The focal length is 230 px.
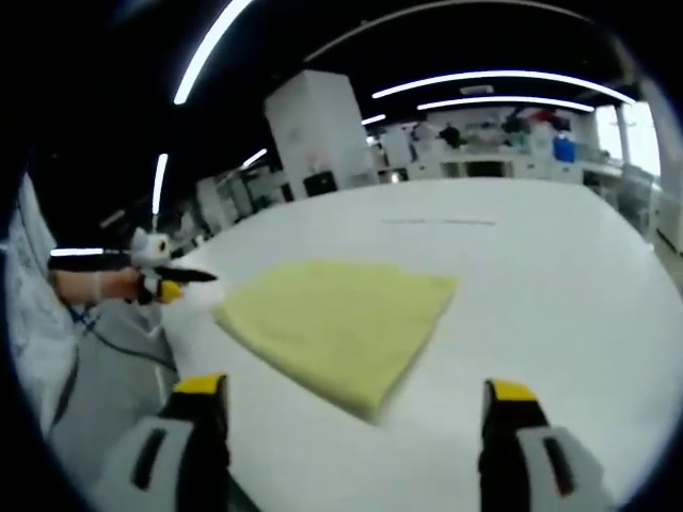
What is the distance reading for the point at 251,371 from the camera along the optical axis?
240mm

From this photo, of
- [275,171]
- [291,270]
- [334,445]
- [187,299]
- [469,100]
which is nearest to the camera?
[334,445]

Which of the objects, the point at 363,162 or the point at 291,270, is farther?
the point at 363,162

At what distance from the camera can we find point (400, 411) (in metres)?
0.158

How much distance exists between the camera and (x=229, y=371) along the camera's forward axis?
0.246 m

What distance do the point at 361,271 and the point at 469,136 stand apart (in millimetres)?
6352

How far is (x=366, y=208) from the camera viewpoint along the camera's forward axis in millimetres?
774

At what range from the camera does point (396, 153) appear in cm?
229.4

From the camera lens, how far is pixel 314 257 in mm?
497

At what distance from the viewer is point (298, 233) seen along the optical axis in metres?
0.737

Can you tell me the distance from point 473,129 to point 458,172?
3641 millimetres

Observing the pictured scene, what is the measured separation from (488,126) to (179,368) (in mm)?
7006

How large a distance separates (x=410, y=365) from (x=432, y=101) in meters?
6.949

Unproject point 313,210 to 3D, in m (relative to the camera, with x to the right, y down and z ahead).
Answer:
(-0.186, -0.312, 1.036)

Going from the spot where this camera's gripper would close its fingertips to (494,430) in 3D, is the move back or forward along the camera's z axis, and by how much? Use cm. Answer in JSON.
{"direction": "back", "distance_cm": 7.2}

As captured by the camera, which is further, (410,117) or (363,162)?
(410,117)

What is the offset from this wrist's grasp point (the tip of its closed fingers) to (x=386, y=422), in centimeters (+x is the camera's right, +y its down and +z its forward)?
(1.7, 6.5, 2.5)

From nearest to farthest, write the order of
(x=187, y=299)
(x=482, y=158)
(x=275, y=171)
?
(x=187, y=299) → (x=482, y=158) → (x=275, y=171)

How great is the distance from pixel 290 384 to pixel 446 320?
0.184 meters

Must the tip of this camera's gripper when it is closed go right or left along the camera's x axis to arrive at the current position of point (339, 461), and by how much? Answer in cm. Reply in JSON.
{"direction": "left", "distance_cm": 2.1}

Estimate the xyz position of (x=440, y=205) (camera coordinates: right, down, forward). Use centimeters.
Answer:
(26.0, -20.7, 60.1)

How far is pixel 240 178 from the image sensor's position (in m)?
5.354

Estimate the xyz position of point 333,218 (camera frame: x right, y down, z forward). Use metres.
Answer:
(-0.065, -0.204, 0.778)

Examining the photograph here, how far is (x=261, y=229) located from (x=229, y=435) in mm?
1004

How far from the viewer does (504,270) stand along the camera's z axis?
271 mm

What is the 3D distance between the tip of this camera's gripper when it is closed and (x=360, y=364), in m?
0.088

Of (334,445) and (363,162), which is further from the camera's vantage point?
(363,162)
